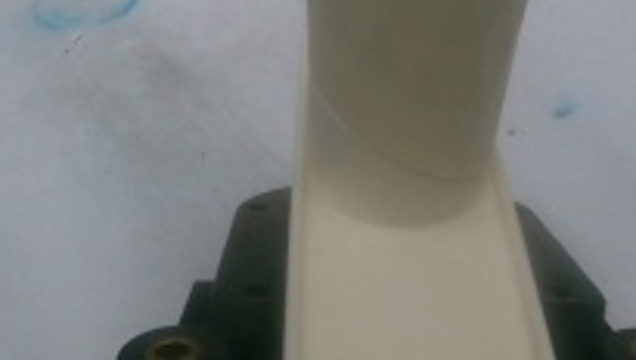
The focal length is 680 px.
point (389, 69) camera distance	0.083 m
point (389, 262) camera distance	0.085 m
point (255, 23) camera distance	0.286 m
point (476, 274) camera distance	0.084 m
